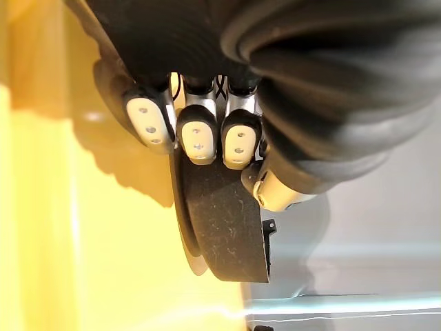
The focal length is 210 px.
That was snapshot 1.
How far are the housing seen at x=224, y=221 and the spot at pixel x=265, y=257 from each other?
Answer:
3.5 cm
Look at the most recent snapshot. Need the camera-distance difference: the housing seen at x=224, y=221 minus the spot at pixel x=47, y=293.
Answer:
5.5 cm
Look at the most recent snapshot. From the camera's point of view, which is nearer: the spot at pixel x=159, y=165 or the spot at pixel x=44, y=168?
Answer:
the spot at pixel x=44, y=168
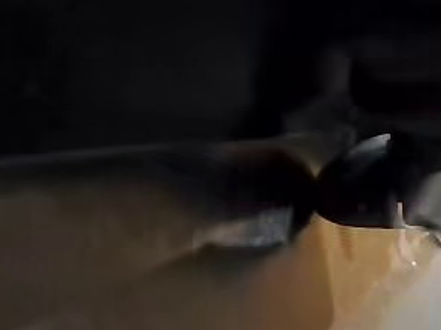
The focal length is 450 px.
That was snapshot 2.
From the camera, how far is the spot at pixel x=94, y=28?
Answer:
8.1 cm
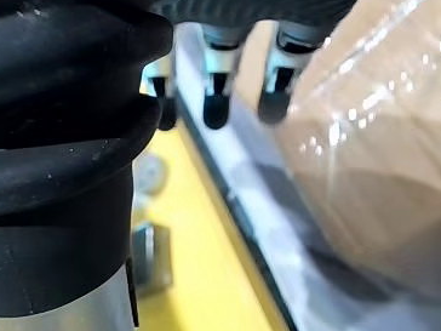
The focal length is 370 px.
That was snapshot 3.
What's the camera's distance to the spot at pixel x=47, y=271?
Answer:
6.8 cm
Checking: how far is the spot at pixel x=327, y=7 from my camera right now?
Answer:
10.4 cm
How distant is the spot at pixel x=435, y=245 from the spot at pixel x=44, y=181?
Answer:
14.4 cm
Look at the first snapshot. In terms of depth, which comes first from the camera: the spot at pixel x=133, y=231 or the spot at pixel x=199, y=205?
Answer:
the spot at pixel x=133, y=231
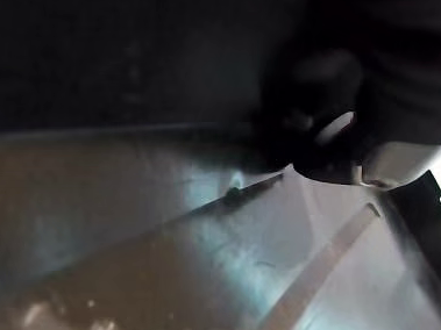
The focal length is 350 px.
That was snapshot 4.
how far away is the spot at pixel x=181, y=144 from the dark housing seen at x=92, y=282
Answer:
4.3 cm
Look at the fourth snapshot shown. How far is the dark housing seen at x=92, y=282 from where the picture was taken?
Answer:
7.5 cm
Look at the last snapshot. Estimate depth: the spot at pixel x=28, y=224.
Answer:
6.8 cm
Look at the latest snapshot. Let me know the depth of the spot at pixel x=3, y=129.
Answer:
6.9 cm
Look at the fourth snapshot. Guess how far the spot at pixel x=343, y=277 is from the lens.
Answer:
15.4 cm
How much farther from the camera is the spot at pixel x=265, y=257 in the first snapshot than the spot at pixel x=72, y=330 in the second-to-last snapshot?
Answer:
5.3 cm
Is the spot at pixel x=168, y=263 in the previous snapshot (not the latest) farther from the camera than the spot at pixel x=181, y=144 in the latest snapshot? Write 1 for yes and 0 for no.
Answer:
1
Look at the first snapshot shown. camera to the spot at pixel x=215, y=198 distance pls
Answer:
12.7 cm
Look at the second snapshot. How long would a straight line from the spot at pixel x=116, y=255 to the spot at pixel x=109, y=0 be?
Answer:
4.5 cm
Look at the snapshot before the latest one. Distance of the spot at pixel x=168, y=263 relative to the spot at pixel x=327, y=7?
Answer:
54.7 cm
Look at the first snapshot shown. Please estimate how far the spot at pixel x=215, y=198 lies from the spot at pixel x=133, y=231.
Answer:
4.8 cm
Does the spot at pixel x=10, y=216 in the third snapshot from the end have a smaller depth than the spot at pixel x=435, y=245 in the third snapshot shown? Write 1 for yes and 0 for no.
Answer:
1
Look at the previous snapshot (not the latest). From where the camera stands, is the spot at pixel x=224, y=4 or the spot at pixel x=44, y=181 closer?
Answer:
the spot at pixel x=44, y=181
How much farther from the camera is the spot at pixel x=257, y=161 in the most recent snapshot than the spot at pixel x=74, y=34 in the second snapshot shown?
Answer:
3.4 cm
